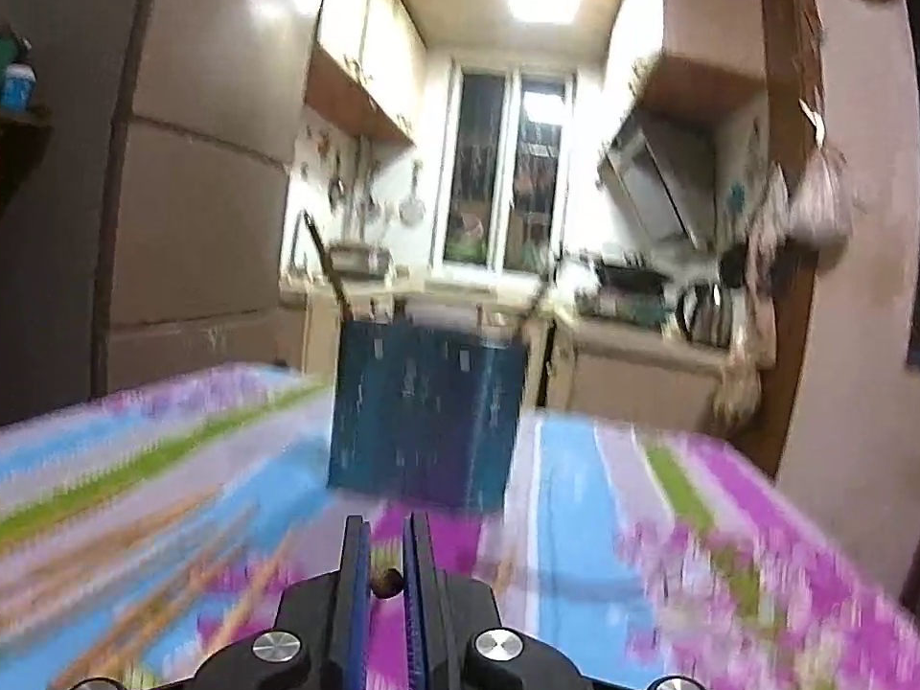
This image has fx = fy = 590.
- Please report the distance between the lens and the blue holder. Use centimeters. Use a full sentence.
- The camera is separated from the blue holder by 43.7 cm.
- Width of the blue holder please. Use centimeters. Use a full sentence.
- The physical width of the blue holder comes out to 14.1 cm.
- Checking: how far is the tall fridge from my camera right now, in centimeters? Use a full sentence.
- The distance between the lens and the tall fridge is 79.8 cm.
